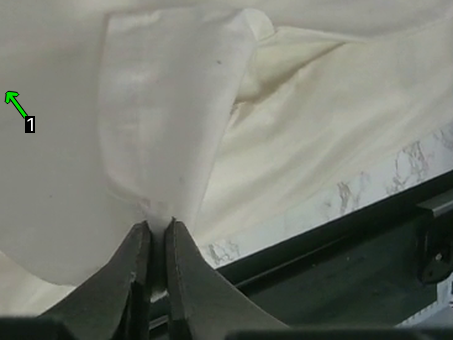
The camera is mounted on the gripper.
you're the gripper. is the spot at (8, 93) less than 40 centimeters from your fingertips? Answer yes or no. Yes
